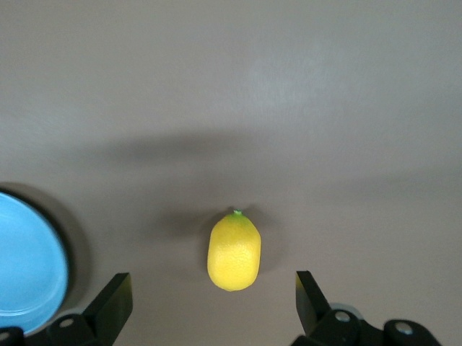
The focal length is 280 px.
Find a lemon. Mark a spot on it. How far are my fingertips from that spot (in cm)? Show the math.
Where the fingertips would meet: pixel (214, 275), depth ≈ 16.4 cm
Lemon: pixel (234, 245), depth ≈ 29.4 cm
Forward = object depth - fingertip depth = 29.4 - 16.4 = 13.0 cm
Right of the fingertips ≈ 1.3 cm
Down from the fingertips ≈ 1.5 cm
Total distance = √(forward² + right² + down²) = √(13.0² + 1.3² + 1.5²) = 13.2 cm
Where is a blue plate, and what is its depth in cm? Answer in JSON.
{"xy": [34, 269], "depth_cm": 34.9}
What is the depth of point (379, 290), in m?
0.355
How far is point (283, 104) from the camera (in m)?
0.314
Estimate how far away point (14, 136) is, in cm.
33.0
